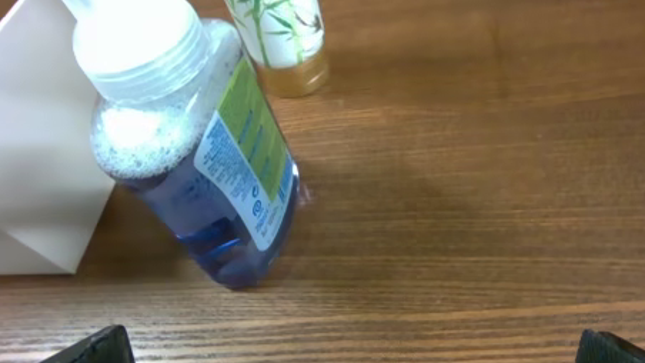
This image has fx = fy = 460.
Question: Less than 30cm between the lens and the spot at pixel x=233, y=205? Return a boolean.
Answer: true

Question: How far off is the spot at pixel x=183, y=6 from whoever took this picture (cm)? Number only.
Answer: 16.2

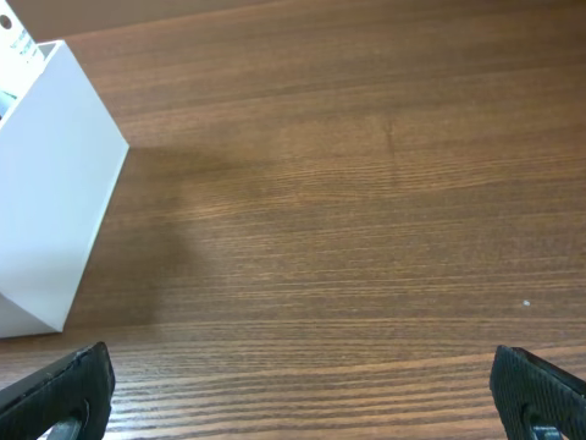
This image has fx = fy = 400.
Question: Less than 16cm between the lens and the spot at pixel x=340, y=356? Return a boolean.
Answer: false

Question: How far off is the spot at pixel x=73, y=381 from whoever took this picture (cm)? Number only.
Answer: 8.0

